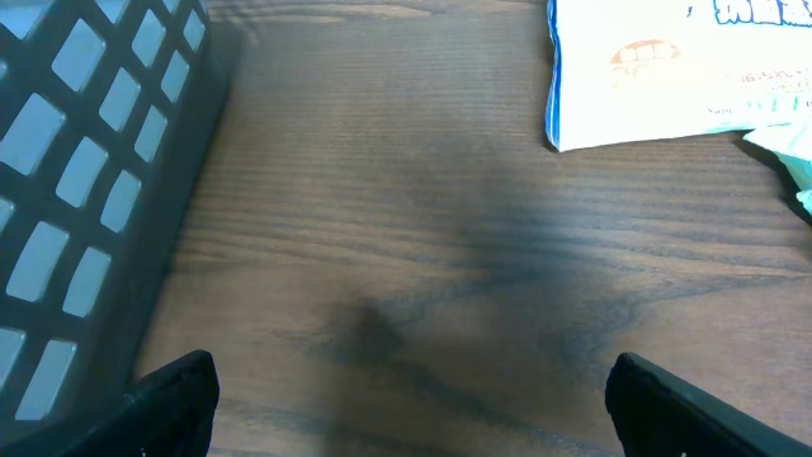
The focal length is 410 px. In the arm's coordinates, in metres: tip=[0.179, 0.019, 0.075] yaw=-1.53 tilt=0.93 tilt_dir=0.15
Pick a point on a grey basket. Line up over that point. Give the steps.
Grey basket: pixel (114, 80)
Going straight down, the gripper lands at: (433, 402)
Gap right in the picture ~ -0.119 m
Gap up in the picture ~ 0.111 m
Picture right, in the arm's axes = (cos(yaw), sin(yaw)) = (cos(-1.53), sin(-1.53)) = (0.041, -0.999)
Picture up, in the arm's axes = (-sin(yaw), cos(yaw)) = (0.999, 0.041)
Move = gap right * picture right + gap up * picture up = -0.119 * (0.041, -0.999) + 0.111 * (0.999, 0.041) = (0.106, 0.123) m
Target = tip + move = (0.179, 0.019) + (0.106, 0.123) = (0.285, 0.142) m
Distance to move = sqrt(0.106**2 + 0.123**2) = 0.162 m
Lined up already (within 0.02 m)? 0.162 >= 0.02, so no
